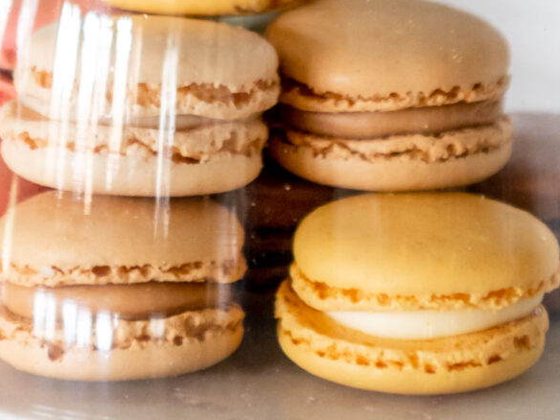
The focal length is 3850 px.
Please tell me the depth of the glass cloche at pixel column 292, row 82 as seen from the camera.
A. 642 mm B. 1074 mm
A. 642 mm
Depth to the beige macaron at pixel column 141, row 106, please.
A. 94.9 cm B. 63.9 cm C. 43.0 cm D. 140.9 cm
B. 63.9 cm
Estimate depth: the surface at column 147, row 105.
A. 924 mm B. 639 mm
B. 639 mm
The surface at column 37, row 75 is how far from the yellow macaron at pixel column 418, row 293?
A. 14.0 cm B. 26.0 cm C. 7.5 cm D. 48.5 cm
C. 7.5 cm
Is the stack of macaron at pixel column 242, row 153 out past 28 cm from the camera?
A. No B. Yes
B. Yes
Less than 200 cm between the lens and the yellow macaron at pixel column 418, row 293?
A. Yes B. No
A. Yes
